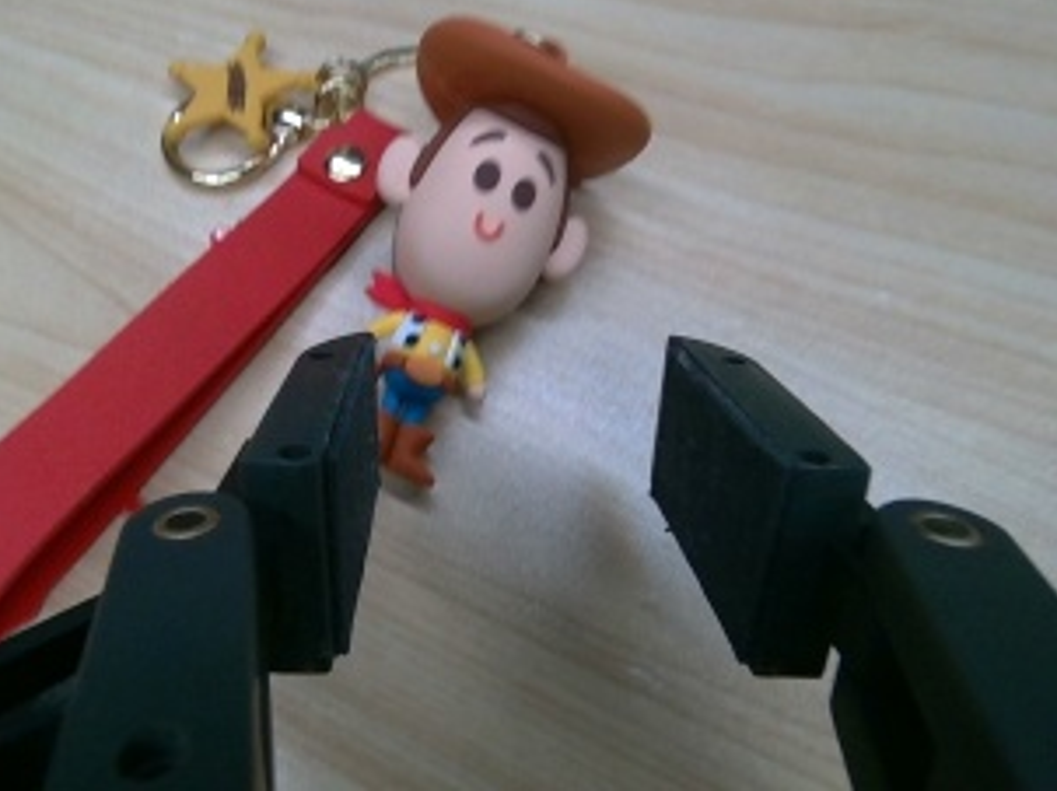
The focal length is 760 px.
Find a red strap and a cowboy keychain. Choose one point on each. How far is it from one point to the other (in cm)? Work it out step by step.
Red strap: pixel (22, 512), depth ≈ 10.6 cm
Cowboy keychain: pixel (544, 131), depth ≈ 11.9 cm
Gap across the image ≈ 9.4 cm
Depth gap = 11.9 - 10.6 = 1.3 cm
Distance = √(gap across the image² + depth gap²) = √(9.4² + 1.3²) = 9.5 cm
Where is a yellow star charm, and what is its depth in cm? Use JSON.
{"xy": [239, 85], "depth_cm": 14.8}
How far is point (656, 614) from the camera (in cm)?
11.4
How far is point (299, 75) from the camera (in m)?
0.149
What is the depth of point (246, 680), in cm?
5.1
